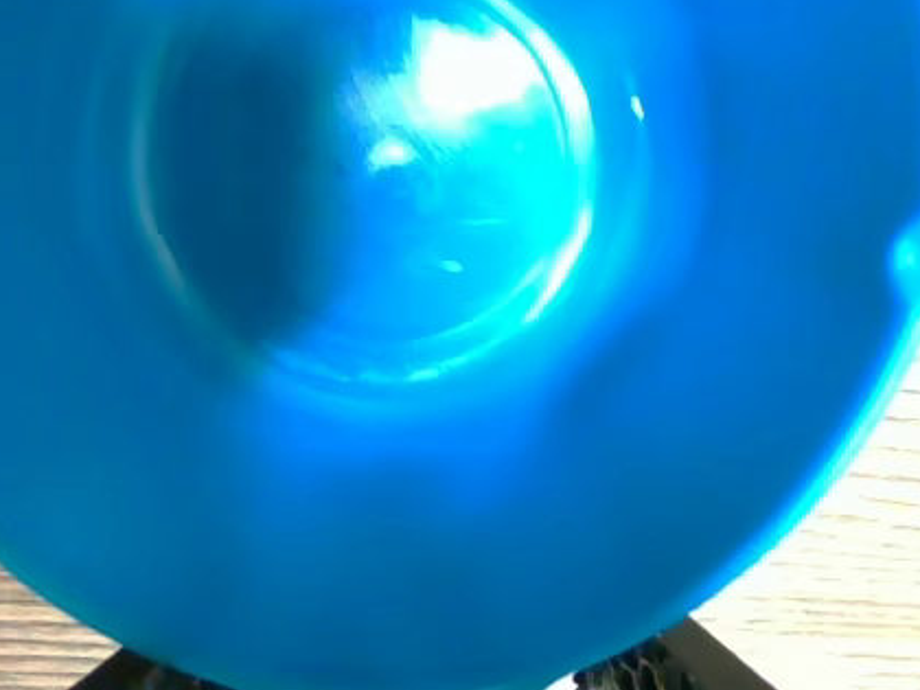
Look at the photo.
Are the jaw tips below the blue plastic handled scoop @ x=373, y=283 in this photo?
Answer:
Yes.
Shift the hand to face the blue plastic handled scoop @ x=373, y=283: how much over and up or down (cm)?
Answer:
Left: 0.9 cm; up: 3.6 cm.
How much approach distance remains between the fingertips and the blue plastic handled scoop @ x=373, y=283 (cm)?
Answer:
2.4 cm.
